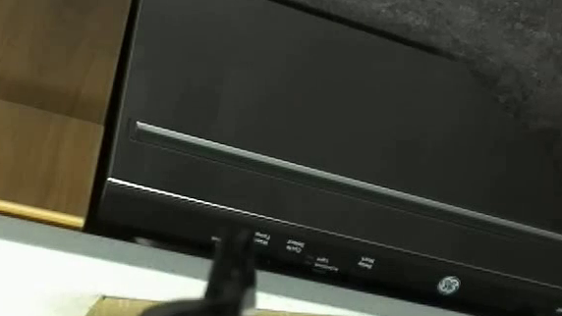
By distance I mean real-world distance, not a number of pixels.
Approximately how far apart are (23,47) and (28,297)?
0.354m

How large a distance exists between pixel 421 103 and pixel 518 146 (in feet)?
0.491

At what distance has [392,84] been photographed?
3.454ft

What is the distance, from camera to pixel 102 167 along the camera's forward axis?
2.088ft

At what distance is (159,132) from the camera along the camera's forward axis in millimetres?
662

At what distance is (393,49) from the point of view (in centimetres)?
124.4

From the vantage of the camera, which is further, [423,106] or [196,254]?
[423,106]

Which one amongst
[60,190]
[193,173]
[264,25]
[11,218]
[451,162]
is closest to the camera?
[11,218]

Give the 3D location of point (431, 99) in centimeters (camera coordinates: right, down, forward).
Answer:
(22.3, -8.6, 105.7)

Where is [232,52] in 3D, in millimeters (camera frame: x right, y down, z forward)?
(-61, -134, 920)

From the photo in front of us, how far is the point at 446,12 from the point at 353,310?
3.103 ft

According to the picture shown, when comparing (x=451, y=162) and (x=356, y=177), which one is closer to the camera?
(x=356, y=177)

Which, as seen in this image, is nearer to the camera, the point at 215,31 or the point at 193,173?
the point at 193,173

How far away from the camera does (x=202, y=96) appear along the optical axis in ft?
2.521

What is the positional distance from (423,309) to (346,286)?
0.230ft

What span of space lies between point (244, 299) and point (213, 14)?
3.077 feet

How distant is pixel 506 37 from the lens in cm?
143.4

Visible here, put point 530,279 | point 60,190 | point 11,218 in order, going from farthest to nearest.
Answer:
point 530,279
point 60,190
point 11,218

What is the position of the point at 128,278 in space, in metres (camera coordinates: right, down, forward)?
(-0.112, 0.088, 0.531)

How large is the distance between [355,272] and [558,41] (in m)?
1.025

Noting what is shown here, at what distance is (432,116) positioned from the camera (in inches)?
39.03

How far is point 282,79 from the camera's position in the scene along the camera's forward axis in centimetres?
90.9

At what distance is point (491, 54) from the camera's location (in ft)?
4.754
